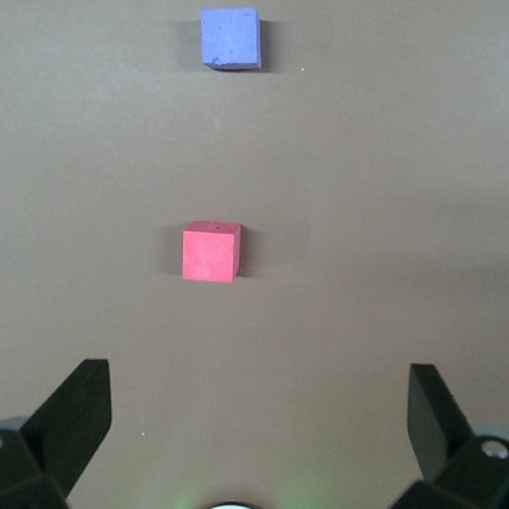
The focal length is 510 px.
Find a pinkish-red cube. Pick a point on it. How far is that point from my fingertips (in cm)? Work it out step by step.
Where the fingertips would meet: at (260, 392), depth ≈ 16.4 cm
Pinkish-red cube: at (212, 250), depth ≈ 59.3 cm
Forward = object depth − fingertip depth = 59.3 − 16.4 = 42.9 cm
Right of the fingertips ≈ -8.2 cm
Down from the fingertips ≈ -0.4 cm
Total distance = √(forward² + right² + down²) = √(42.9² + (-8.2)² + (-0.4)²) = 43.7 cm
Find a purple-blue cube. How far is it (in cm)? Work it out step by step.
Position in the image: (230, 38)
Edges: (230, 8), (230, 68)
Apparent size = 68 − 8 = 60 px
Real size ≈ 6.5 cm
Distance from the camera = focal length × real size ÷ apparent size = 510 × 6.5 ÷ 60 = 55.2 cm
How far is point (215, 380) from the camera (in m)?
0.678
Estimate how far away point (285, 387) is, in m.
0.678
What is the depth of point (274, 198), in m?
0.640
